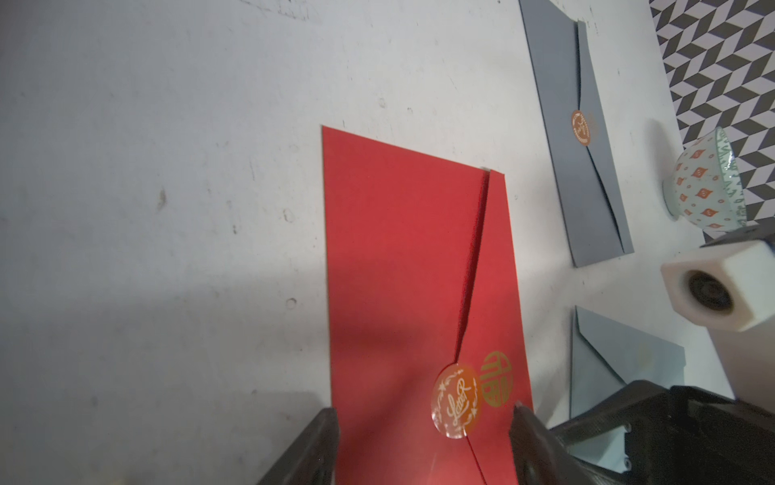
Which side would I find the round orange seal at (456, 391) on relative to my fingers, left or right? Right.
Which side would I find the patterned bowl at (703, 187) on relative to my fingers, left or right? Right.
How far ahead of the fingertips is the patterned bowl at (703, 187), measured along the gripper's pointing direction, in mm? 244 millimeters.
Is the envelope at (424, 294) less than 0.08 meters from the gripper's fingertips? Yes.
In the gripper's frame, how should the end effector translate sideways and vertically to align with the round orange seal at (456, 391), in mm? Right by 22 millimeters / down by 26 millimeters.
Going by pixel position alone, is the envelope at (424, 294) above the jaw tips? Yes.
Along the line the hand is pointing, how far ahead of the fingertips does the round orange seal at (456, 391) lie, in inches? 1.2 inches.
